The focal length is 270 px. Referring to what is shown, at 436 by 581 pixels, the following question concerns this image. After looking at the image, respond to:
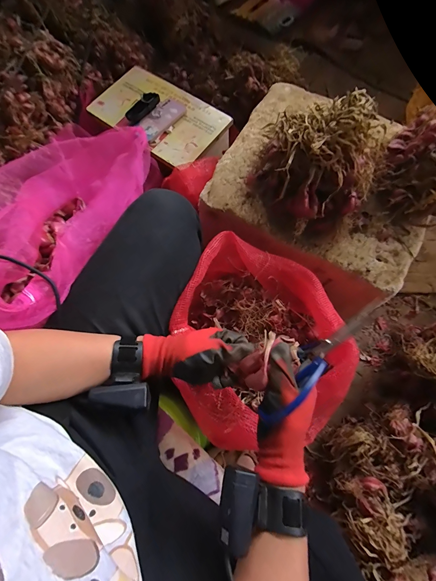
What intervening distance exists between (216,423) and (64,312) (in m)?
0.33

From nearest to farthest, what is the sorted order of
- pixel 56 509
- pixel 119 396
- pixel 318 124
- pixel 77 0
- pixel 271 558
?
pixel 56 509 → pixel 271 558 → pixel 119 396 → pixel 318 124 → pixel 77 0

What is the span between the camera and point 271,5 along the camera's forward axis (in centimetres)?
125.1

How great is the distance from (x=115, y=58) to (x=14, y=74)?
1.071ft

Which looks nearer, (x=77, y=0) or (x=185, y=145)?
(x=185, y=145)

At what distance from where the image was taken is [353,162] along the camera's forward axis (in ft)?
1.45

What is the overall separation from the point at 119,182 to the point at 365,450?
0.73 m

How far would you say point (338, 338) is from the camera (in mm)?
335

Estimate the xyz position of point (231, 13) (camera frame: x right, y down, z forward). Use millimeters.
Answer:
(64, -1287, 1268)

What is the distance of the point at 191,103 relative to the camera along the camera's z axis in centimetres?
82.3

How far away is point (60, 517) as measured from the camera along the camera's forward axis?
191 mm

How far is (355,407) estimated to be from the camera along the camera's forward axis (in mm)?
736

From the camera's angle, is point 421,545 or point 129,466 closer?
point 129,466

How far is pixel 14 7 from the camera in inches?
34.94

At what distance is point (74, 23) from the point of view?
3.021 ft

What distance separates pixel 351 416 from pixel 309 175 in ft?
2.04

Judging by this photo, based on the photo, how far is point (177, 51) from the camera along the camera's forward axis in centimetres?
102.1

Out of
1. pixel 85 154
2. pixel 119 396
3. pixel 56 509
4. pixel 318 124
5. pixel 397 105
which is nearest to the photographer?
pixel 56 509

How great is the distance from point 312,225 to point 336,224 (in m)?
0.04

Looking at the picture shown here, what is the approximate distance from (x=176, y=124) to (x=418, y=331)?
91.2 centimetres

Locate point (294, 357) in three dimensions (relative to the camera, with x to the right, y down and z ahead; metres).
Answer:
(0.097, 0.085, 0.346)

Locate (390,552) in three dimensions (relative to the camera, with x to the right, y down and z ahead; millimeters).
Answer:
(334, 509, 530)
